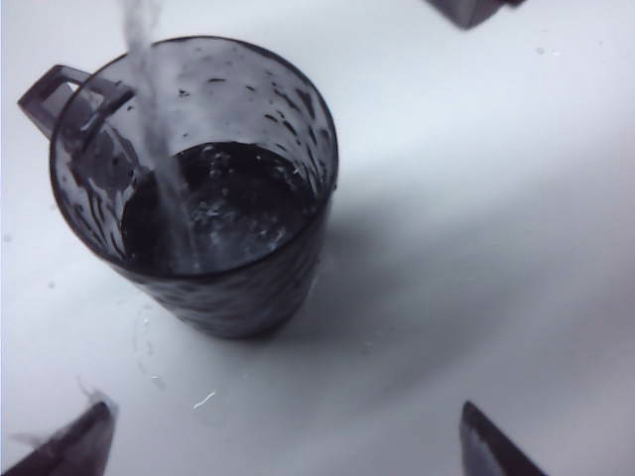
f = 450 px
Say how the jaws should travel, in their own frame, to arrive at the cup at [230, 98].
[a] left 0.024 m; down 0.046 m; forward 0.094 m [b] left 0.024 m; up 0.046 m; forward 0.094 m [c] right 0.024 m; up 0.046 m; forward 0.094 m [d] right 0.024 m; down 0.046 m; forward 0.094 m

b

